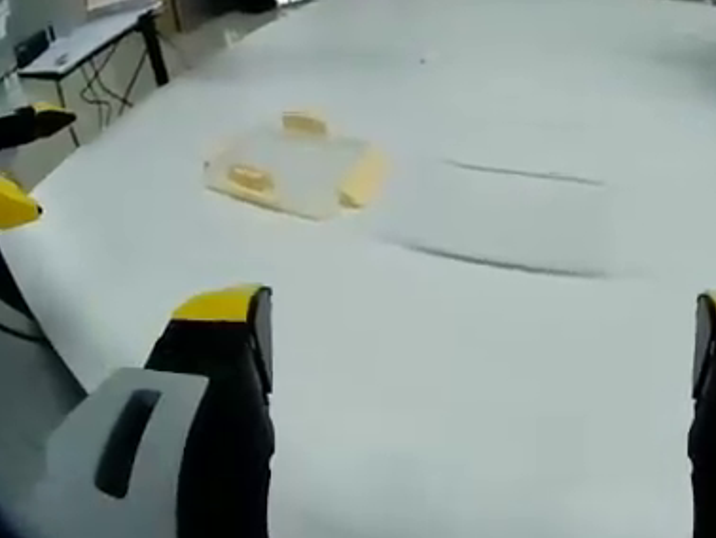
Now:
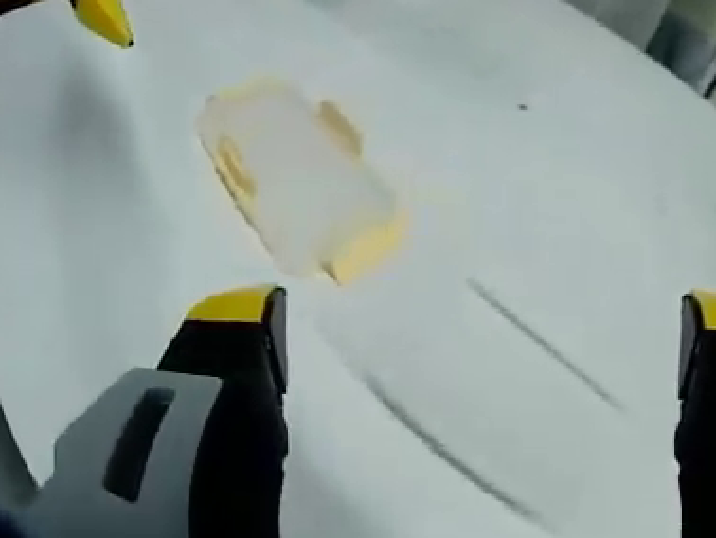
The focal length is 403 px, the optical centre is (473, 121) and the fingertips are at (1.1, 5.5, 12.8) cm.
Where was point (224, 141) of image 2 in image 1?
[234, 169]
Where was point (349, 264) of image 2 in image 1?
[359, 191]
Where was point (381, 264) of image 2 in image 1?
[380, 181]
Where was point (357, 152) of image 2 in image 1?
[324, 133]
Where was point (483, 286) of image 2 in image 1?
[461, 162]
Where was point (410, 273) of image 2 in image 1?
[403, 176]
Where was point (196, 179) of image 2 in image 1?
[224, 209]
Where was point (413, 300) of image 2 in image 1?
[415, 188]
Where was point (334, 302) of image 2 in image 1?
[363, 218]
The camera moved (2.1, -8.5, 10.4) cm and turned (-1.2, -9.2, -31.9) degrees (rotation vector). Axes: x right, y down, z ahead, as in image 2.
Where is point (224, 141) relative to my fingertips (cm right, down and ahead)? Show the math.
Same point in image 1: (234, 169)
Lens distortion: large, but it has little effect on this depth
With the camera's turn undone = (234, 169) rotated by (1.2, 9.2, 31.9) degrees = (323, 51)
Parallax in x = 323 − 224 = 99 px
Pixels from centre = 323 − 473 = -150 px
Depth = (focal length × move right − pixels from centre × move ahead) ÷ parallax = (403 × 2.1 − (-150) × 10.4) ÷ 99 = (846.3 − (-1560)) ÷ 99 = 2406.3 ÷ 99 = 24.3 cm
Right of the camera ≈ -17.4 cm
Down from the camera ≈ 1.4 cm
Offset = (right, down, depth) − fingertips = (-17.4, 1.4, 24.3) − (1.1, 5.5, 12.8) = (-18.5, -4.1, 11.5) cm
If I closed now, would that point be between the fingertips? no
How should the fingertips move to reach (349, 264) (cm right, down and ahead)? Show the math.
Same point in image 1: (359, 191)
Lens distortion: too large to triangulate
Depth ≈ 24.4 cm
Right of the camera ≈ -8.1 cm
Down from the camera ≈ 9.4 cm
Offset = (right, down, depth) − fingertips = (-8.1, 9.4, 24.4) − (1.1, 5.5, 12.8) = (-9.2, 3.9, 11.6) cm
If I closed now, would that point be between the fingertips? no
